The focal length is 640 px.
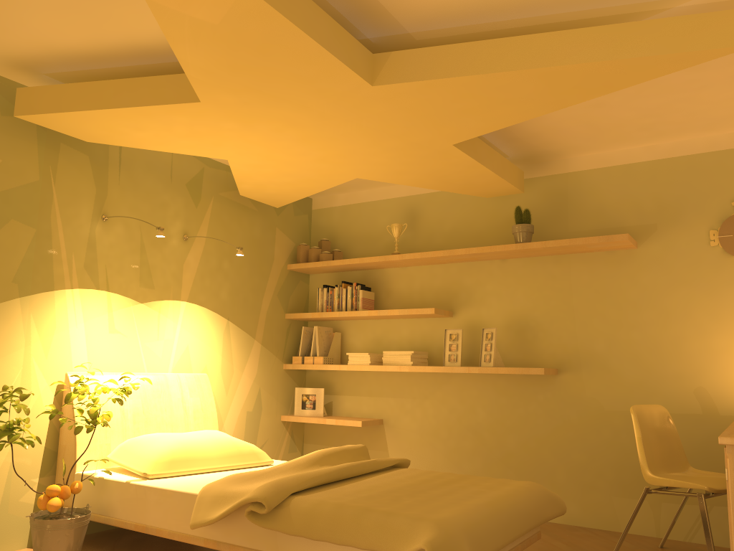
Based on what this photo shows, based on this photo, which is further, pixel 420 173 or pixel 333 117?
pixel 420 173

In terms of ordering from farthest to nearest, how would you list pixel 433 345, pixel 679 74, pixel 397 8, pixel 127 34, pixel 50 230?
pixel 433 345
pixel 50 230
pixel 679 74
pixel 127 34
pixel 397 8

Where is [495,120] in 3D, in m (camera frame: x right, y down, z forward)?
(0.63, -0.75, 3.11)

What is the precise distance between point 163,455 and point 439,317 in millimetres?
2230

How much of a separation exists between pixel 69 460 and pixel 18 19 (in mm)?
2146

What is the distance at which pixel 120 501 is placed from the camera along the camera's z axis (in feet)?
10.0

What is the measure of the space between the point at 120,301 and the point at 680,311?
3378mm

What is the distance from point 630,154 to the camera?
4.13m

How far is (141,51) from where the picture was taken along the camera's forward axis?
3.00 metres

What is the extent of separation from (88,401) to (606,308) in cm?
308

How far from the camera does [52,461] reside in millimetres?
3395

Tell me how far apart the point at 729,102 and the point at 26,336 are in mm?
3926

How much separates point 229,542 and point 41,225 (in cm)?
197

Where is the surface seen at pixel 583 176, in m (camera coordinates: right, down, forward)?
(1.45, -0.67, 4.28)

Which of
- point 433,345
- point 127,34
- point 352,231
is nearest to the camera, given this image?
point 127,34

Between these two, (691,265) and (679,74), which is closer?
(679,74)

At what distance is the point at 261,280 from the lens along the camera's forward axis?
16.0 feet

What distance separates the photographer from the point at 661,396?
3.84m

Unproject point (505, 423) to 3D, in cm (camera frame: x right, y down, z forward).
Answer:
(94, 101, 432)

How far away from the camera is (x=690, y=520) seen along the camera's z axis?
367cm

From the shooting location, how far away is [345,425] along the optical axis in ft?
15.3

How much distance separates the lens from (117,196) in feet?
12.6

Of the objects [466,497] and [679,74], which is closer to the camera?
[466,497]
